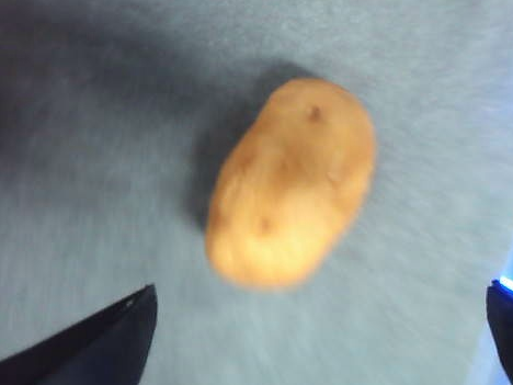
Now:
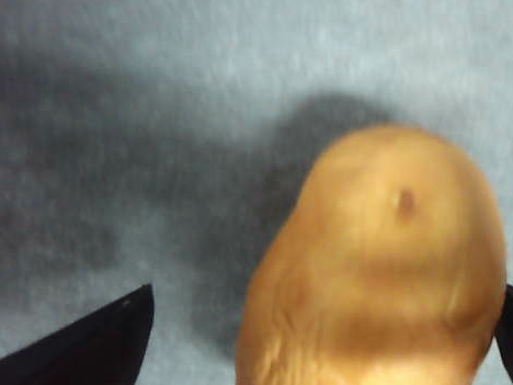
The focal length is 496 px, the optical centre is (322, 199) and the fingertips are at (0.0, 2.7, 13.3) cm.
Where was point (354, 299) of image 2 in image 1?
[280, 160]
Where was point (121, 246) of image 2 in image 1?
[142, 141]
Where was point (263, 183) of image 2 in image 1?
[237, 113]
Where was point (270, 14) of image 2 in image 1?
[253, 11]
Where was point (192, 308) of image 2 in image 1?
[183, 189]
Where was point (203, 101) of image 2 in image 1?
[206, 57]
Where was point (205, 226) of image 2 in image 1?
[197, 136]
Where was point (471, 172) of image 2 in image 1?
[355, 105]
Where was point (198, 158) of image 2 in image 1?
[198, 92]
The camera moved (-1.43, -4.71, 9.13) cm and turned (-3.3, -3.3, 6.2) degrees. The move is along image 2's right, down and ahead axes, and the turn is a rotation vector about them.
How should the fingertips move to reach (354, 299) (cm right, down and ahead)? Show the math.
Match in image 1: (280, 160)
Lens distortion: small
Without the rotation = (280, 160) rotated by (3.3, 3.3, -6.2) degrees = (303, 135)
Disparity in y = 135 - 299 = -164 px
Pixels from centre = 135 - 199 = -64 px
Depth = (focal length × move down - pixels from centre × move ahead) / disparity = (496 × (-4.71) - (-64) × 9.13) / (-164) = (-2336.16 - (-584.32)) / (-164) = -1751.84 / (-164) = 10.7 cm
Right of the camera = (x - centre x) × depth / focal length = (354 - 322) × 10.7 / 496 = 0.7 cm
Down from the camera = (y - centre y) × depth / focal length = (299 - 199) × 10.7 / 496 = 2.2 cm
From the fingertips = (right, down, depth) - fingertips = (0.7, 2.2, 10.7) - (0.0, 2.7, 13.3) = (0.7, -0.5, -2.6) cm
Between the fingers? maybe
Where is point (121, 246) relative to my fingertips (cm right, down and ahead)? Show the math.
Match in image 1: (142, 141)
Lens distortion: small
Without the rotation = (142, 141) rotated by (3.3, 3.3, -6.2) degrees = (166, 131)
Disparity in y = 131 - 246 = -115 px
Pixels from centre = 131 - 199 = -68 px
Depth = (focal length × move down - pixels from centre × move ahead) / disparity = (496 × (-4.71) - (-68) × 9.13) / (-115) = (-2336.16 - (-620.84)) / (-115) = -1715.32 / (-115) = 14.9 cm
Right of the camera = (x - centre x) × depth / focal length = (121 - 322) × 14.9 / 496 = -6.0 cm
Down from the camera = (y - centre y) × depth / focal length = (246 - 199) × 14.9 / 496 = 1.4 cm
From the fingertips = (right, down, depth) - fingertips = (-6.0, 1.4, 14.9) - (0.0, 2.7, 13.3) = (-6.0, -1.3, 1.6) cm
Between the fingers? no
